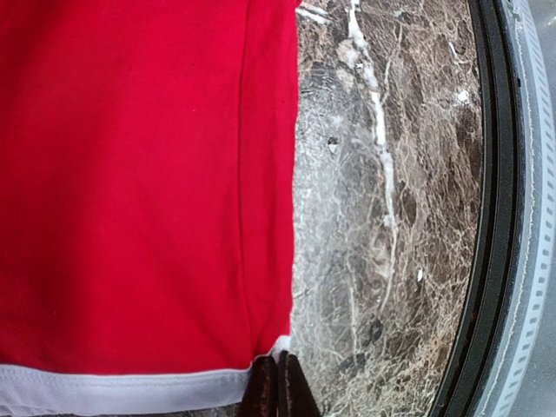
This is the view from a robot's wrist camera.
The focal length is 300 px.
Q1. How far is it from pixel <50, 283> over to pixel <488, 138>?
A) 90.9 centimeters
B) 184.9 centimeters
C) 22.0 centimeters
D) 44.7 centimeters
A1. C)

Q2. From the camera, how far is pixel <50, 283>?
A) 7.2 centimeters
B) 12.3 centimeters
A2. A)

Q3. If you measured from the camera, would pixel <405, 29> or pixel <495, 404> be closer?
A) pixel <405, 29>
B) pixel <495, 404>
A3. A)

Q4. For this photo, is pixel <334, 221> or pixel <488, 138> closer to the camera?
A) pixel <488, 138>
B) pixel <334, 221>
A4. B)

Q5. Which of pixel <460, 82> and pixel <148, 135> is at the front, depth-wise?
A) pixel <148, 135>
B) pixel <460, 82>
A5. A)

